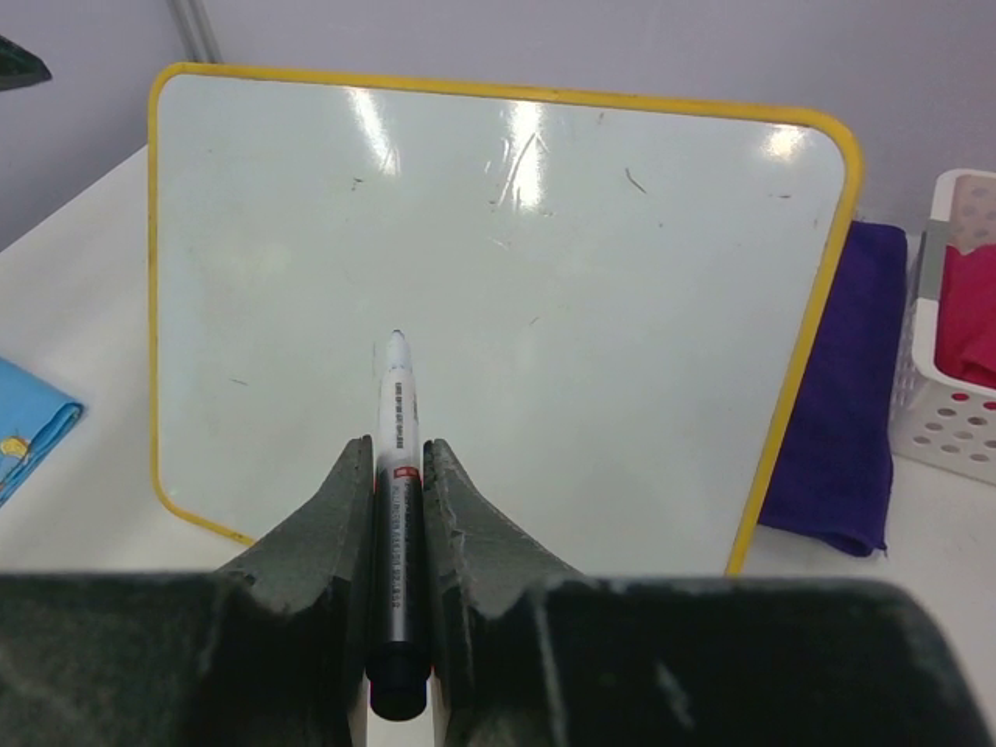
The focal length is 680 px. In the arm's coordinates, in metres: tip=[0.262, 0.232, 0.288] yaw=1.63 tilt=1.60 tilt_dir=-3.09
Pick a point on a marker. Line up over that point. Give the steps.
Marker: pixel (396, 389)
Going straight down, the gripper lands at: (400, 451)
Offset right in the image ≈ -0.003 m
Offset up in the image ≈ 0.030 m
Image right, in the arm's axes = (cos(yaw), sin(yaw)) = (cos(1.63), sin(1.63)) = (-0.059, 0.998)
Image up, in the arm's axes = (-sin(yaw), cos(yaw)) = (-0.998, -0.059)
Move = offset right × image right + offset up × image up = -0.003 × (-0.059, 0.998) + 0.030 × (-0.998, -0.059) = (-0.030, -0.005) m
Target = tip + move = (0.262, 0.232) + (-0.030, -0.005) = (0.232, 0.227) m
Distance to move = √((-0.030)² + (-0.005)²) = 0.030 m
Lined up before the move (within 0.02 m)? 0.030 ≥ 0.02, so no
